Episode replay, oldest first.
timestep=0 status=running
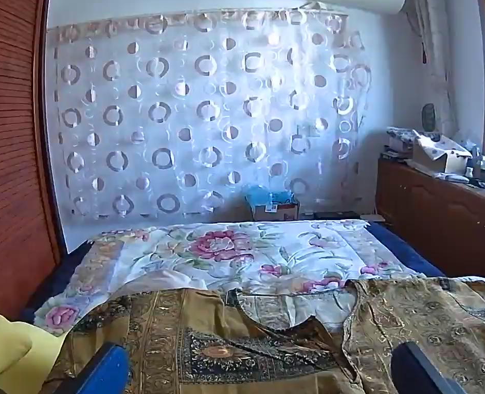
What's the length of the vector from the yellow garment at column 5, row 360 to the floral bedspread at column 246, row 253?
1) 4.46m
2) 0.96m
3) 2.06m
2
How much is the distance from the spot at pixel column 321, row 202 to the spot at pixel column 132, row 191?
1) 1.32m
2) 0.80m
1
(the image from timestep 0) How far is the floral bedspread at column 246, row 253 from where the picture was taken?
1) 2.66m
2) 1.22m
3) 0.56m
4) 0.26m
2
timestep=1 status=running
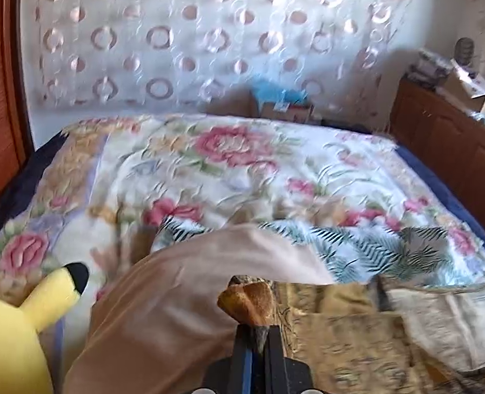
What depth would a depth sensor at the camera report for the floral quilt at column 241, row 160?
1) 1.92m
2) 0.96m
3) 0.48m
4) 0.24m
2
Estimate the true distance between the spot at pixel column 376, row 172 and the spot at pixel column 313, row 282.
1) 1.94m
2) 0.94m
2
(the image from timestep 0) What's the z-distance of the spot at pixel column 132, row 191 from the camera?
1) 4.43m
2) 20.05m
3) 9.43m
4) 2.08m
4
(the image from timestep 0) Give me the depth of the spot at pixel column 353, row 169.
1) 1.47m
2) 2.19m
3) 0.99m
2
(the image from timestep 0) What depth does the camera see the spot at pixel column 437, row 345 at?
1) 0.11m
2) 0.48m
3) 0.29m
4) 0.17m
3
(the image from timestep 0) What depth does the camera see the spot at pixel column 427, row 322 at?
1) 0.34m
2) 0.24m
1
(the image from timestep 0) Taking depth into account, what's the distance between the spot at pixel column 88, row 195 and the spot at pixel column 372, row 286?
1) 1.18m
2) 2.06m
2
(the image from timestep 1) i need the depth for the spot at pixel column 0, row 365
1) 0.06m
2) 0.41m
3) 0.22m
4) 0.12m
3
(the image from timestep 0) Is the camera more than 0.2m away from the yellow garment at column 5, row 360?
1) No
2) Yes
2
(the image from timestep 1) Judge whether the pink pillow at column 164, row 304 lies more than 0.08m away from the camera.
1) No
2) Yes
2
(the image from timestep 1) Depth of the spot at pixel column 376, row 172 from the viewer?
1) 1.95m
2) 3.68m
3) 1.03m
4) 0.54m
3
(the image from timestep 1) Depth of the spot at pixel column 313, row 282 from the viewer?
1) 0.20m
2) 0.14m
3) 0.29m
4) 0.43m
1
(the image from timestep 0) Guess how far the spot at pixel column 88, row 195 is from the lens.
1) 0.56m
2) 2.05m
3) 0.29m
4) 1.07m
2
